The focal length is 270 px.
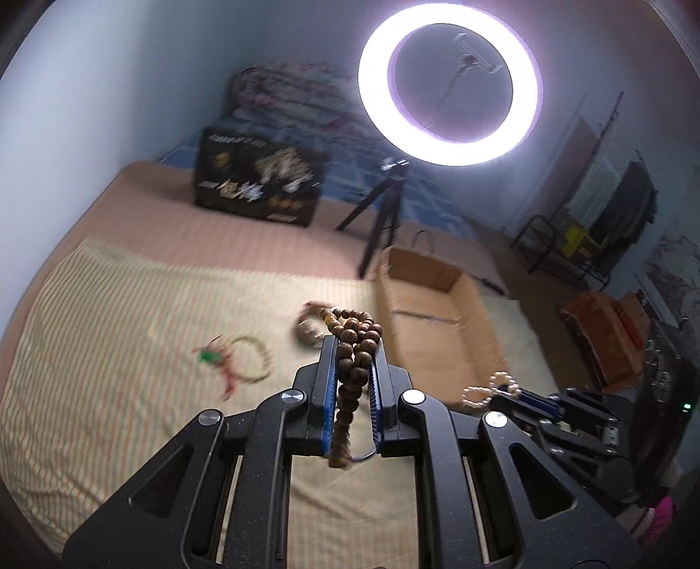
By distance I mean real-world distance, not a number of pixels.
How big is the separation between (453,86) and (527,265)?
1.913 meters

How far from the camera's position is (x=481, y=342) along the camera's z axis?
372 millimetres

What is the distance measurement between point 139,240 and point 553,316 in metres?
1.956

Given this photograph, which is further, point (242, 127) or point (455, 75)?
point (242, 127)

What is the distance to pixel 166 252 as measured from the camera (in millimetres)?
326

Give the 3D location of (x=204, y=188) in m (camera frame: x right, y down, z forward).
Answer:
(-0.251, -0.150, 0.399)

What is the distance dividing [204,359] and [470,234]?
2.655 feet

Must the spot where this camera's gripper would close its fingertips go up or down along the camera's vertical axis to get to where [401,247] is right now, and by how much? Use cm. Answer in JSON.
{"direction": "up", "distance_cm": 8.0}

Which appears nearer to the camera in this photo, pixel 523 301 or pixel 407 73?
pixel 407 73

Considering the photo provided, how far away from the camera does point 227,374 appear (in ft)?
0.826

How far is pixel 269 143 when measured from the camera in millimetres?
383

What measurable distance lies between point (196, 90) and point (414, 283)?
83.9cm

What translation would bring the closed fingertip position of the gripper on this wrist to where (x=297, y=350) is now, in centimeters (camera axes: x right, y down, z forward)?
(-6.3, 5.3, 17.6)

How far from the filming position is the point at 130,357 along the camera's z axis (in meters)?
0.209

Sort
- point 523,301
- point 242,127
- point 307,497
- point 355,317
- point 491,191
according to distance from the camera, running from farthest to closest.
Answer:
point 491,191
point 523,301
point 242,127
point 307,497
point 355,317

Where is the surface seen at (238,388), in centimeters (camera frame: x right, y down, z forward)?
(-11.7, 11.7, 24.7)

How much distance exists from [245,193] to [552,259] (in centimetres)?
261.8

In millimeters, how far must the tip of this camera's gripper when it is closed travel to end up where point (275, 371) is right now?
182

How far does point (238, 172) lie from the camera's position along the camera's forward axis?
0.401 m

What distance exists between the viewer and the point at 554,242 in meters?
1.464

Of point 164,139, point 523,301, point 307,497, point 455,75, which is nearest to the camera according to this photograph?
point 307,497

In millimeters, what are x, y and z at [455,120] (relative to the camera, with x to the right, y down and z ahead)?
(149, -222, 318)

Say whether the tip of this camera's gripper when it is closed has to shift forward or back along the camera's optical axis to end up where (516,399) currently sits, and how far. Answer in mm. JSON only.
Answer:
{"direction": "forward", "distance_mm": 23}

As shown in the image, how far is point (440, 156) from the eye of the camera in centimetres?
35.7

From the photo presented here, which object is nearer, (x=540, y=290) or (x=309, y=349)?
(x=309, y=349)

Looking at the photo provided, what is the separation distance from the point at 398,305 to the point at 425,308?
0.054m

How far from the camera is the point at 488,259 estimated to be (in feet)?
2.316
